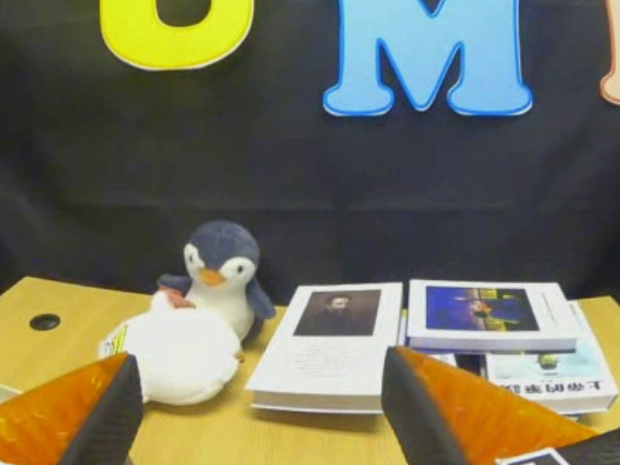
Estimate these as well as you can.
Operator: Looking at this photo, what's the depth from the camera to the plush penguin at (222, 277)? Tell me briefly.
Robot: 64.2 centimetres from the camera.
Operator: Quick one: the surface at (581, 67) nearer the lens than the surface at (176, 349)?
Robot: no
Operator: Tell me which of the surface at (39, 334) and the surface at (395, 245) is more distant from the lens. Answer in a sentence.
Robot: That's the surface at (395, 245).
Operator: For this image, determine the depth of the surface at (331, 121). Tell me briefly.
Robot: 77.9 centimetres.
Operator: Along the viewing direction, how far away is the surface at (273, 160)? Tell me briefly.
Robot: 81.5 centimetres from the camera.
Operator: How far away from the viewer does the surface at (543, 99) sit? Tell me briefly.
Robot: Roughly 72.3 centimetres from the viewpoint.
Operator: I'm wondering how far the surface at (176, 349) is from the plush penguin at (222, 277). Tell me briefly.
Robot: Approximately 13.3 centimetres.
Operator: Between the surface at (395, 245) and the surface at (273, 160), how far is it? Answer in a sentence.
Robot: They're about 27.4 centimetres apart.
